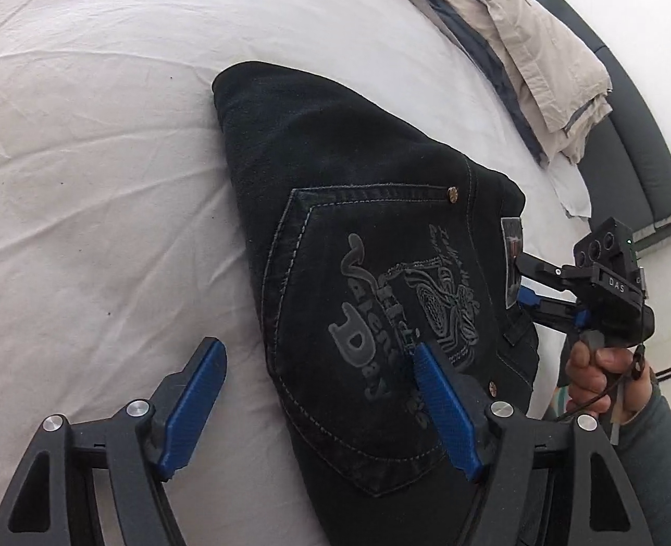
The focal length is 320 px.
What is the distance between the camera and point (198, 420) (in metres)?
0.08

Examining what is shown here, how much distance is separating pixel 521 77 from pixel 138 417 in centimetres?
129.4

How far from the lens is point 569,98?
0.82 meters

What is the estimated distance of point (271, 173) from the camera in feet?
0.42

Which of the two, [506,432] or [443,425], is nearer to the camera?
[506,432]

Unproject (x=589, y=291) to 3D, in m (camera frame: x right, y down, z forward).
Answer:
(0.208, 0.017, 0.205)

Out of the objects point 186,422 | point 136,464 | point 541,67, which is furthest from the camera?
point 541,67

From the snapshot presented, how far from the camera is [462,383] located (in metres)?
0.09

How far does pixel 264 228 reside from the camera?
120 millimetres

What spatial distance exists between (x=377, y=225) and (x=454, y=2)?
3.721 ft

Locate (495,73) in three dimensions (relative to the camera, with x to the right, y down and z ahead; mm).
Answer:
(568, -688, 875)

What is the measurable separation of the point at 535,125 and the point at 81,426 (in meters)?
1.29

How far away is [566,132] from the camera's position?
0.93 metres

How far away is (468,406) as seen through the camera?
0.08 m

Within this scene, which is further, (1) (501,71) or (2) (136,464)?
(1) (501,71)

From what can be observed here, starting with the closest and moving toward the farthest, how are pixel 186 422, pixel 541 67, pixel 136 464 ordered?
pixel 136 464 < pixel 186 422 < pixel 541 67

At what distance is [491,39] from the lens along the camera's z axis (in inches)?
31.37

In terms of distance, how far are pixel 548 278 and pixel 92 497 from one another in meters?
0.29

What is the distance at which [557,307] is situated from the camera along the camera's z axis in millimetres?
263

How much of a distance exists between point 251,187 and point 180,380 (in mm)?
78

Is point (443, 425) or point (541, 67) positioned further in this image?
point (541, 67)

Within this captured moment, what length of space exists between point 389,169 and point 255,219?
78 mm

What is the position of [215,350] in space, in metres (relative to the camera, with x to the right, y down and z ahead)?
(-0.039, 0.026, 0.100)
